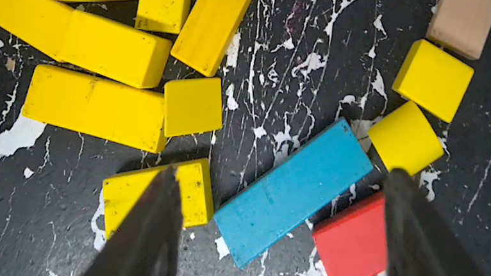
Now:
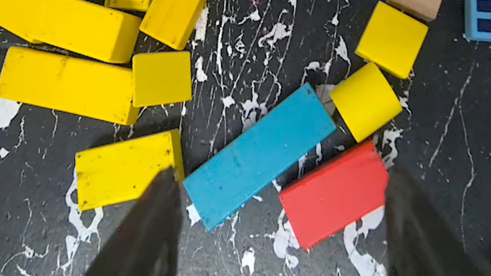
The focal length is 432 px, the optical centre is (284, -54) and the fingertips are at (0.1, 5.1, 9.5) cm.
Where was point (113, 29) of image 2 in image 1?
[146, 55]
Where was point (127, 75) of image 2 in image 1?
[157, 101]
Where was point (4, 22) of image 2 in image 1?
[31, 38]
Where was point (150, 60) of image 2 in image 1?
[182, 87]
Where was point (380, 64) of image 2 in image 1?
[421, 105]
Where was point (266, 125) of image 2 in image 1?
[301, 161]
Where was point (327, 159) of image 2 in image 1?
[361, 199]
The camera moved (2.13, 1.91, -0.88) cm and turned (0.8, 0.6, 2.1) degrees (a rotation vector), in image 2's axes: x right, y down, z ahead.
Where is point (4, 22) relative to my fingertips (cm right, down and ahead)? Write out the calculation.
Same point in image 1: (31, 38)
Lens distortion: small
With the camera's turn undone = (31, 38) rotated by (-0.8, -0.6, -2.1) degrees = (28, 54)
Shift in y = 54 − 22 = 32 px
Pixels from centre = 54 − (-54) = 108 px
Depth = (focal length × move down − pixels from centre × move ahead) / shift = (432 × 1.91 − 108 × (-0.88)) / 32 = (825.12 − (-95.04)) / 32 = 920.16 / 32 = 28.8 cm
Right of the camera ≈ -18.6 cm
Down from the camera ≈ 4.7 cm
From the fingertips = (right, down, depth) − fingertips = (-18.6, 4.7, 28.8) − (0.1, 5.1, 9.5) = (-18.7, -0.4, 19.3) cm
If I closed now, would that point be between the fingertips? no
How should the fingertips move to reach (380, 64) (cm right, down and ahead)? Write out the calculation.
Same point in image 1: (421, 105)
Lens distortion: small
With the camera's turn undone = (421, 105) rotated by (-0.8, -0.6, -2.1) degrees = (423, 106)
Shift in x = 423 − 380 = 43 px
Pixels from centre = 423 − 284 = 139 px
Depth = (focal length × move right − pixels from centre × move ahead) / shift = (432 × 2.13 − 139 × (-0.88)) / 43 = (920.16 − (-122.32)) / 43 = 1042.48 / 43 = 24.2 cm
Right of the camera ≈ 5.4 cm
Down from the camera ≈ 6.2 cm
From the fingertips = (right, down, depth) − fingertips = (5.4, 6.2, 24.2) − (0.1, 5.1, 9.5) = (5.3, 1.1, 14.7) cm
If I closed now, would that point be between the fingertips? no
